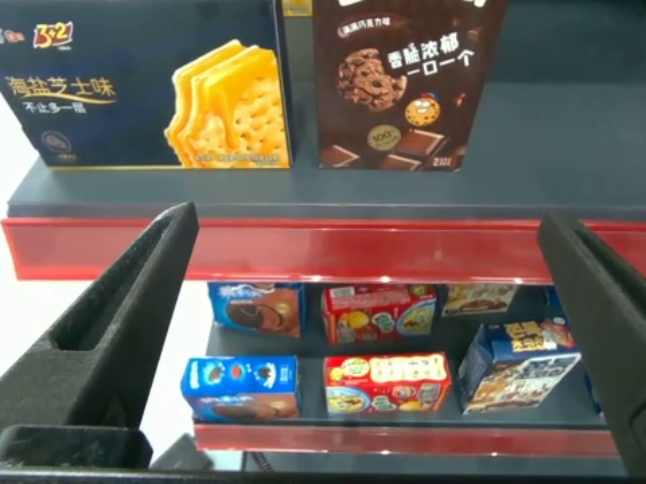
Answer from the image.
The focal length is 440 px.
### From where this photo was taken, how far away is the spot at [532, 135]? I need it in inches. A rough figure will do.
The depth is 12 in.

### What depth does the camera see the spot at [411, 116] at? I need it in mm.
About 262 mm from the camera.

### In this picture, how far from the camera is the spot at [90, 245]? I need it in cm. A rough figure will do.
It's roughly 28 cm from the lens.

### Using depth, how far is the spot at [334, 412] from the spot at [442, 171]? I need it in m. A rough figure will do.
Somewhere around 0.40 m.

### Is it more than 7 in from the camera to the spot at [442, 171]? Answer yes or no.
yes

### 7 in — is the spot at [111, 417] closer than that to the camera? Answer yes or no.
yes

